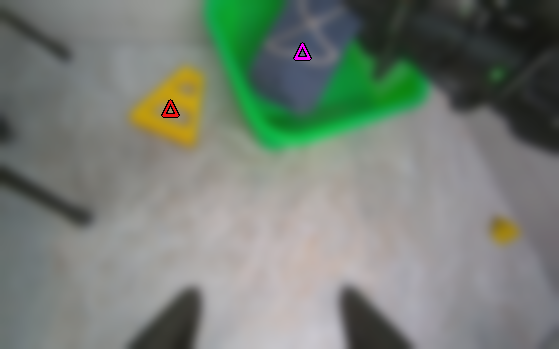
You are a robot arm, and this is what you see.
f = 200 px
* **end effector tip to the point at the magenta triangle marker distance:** 23.5 centimeters
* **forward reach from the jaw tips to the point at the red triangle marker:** 26.2 centimeters
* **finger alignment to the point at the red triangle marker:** Left by 16.4 centimeters / up by 4.1 centimeters
